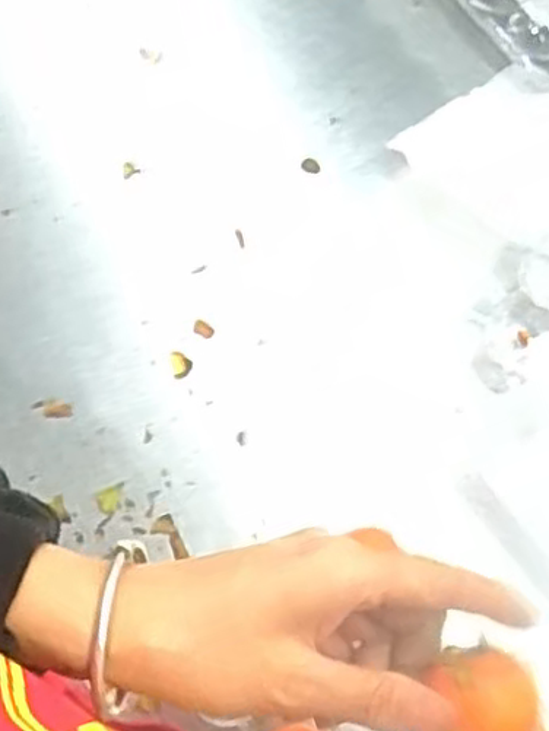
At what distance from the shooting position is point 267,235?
615 millimetres

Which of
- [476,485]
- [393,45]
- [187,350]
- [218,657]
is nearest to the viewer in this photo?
[218,657]

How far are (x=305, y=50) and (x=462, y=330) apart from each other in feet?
0.806

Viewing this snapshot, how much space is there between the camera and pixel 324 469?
557 mm

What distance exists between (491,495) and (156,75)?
38.1cm

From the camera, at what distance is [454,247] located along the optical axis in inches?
23.60

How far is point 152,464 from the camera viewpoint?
567 mm

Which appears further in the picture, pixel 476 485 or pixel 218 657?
pixel 476 485

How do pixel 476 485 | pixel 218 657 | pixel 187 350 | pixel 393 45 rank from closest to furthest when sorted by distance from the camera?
pixel 218 657 < pixel 476 485 < pixel 187 350 < pixel 393 45

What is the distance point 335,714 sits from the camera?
0.316 meters

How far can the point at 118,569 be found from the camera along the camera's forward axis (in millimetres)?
327

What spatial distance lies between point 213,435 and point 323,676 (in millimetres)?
269

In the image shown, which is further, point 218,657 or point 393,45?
point 393,45

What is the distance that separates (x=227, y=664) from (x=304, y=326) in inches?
12.21

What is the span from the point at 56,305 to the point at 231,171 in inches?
5.93

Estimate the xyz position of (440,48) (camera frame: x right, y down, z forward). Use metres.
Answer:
(0.122, -0.233, 0.683)

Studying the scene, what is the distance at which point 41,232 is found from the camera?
0.618 meters

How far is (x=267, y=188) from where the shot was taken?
630 mm

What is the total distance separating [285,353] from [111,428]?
12.0cm

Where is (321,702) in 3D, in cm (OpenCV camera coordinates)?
(1.7, 11.8, 31.4)

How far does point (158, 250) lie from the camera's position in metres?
0.617

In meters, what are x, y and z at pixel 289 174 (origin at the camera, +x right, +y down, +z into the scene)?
(0.011, -0.131, 0.635)

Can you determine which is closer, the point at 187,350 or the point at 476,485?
the point at 476,485
